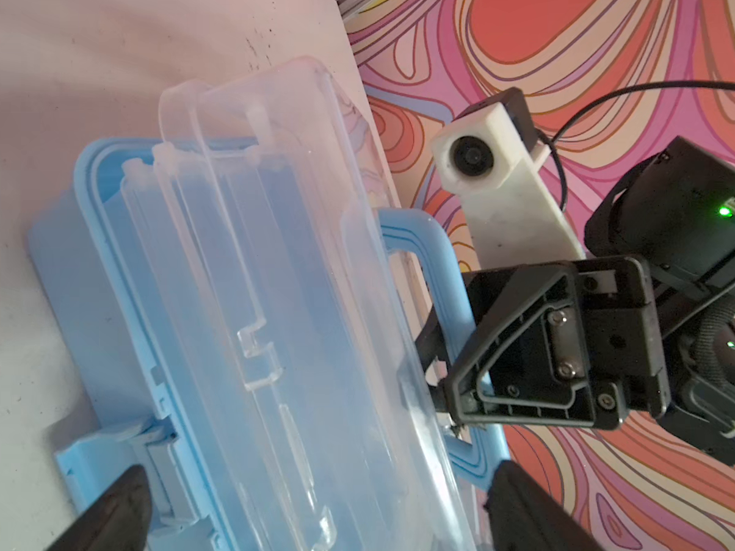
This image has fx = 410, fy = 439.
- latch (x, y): (x=165, y=471)
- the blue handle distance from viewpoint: 174 mm
